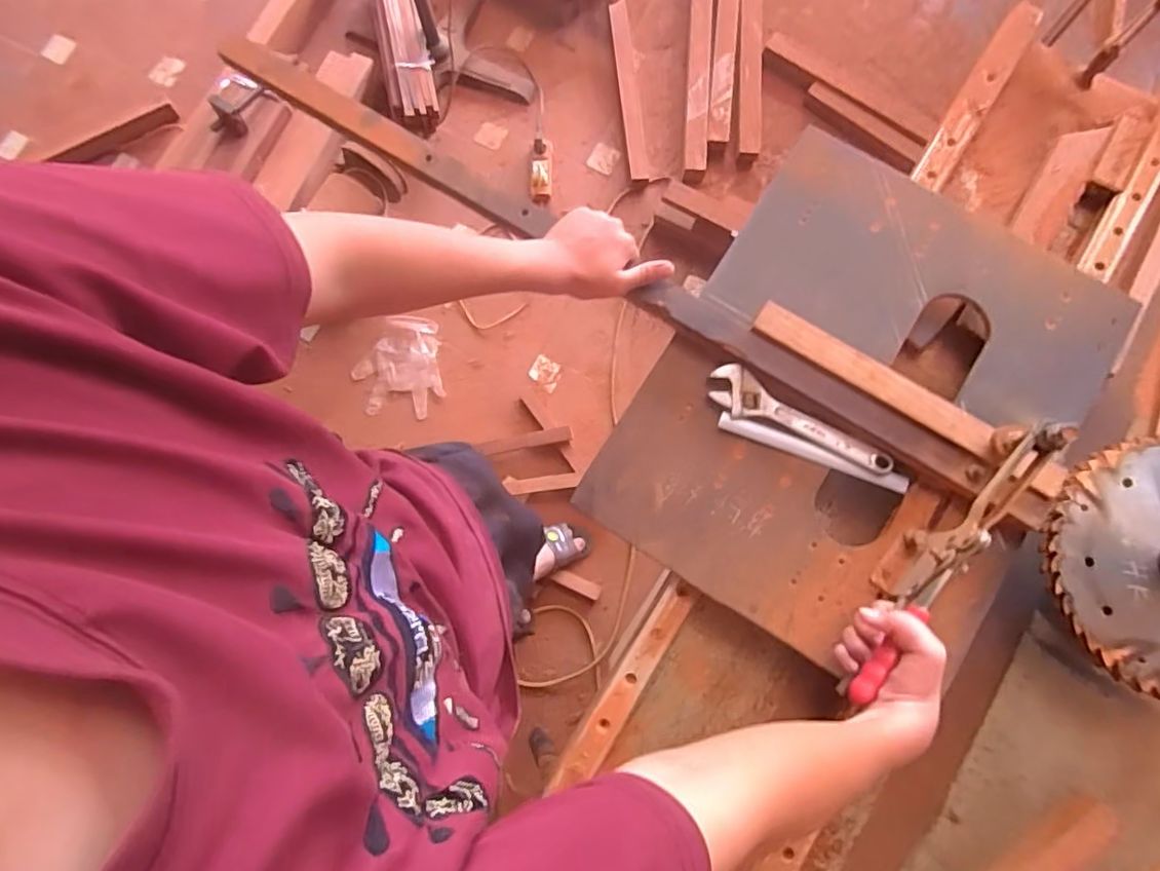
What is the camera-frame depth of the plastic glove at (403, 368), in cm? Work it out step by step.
Opposite edges: (418, 316), (418, 421)
True span across the view ≈ 26.1 cm
Span in pixels = 421 − 316 = 105 px
Focal length ≈ 610 px
Depth = focal length × true span ÷ span in pixels = 610 × 26.1 ÷ 105 = 151.6 cm
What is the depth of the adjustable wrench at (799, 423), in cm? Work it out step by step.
Opposite edges: (713, 370), (887, 476)
True span across the view ≈ 20.5 cm
Span in pixels = √((887 − 713)² + (476 − 370)²) = 204 px
Depth = focal length × true span ÷ span in pixels = 610 × 20.5 ÷ 204 = 61.3 cm
